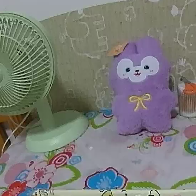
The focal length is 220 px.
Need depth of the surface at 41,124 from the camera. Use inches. 22.8
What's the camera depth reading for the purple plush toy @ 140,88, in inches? 17.4
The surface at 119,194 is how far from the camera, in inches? 7.5
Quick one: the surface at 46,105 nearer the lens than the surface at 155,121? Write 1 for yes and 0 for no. 0
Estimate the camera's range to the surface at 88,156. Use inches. 16.9
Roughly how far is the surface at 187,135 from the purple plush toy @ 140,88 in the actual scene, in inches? 5.3
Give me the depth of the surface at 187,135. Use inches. 16.1
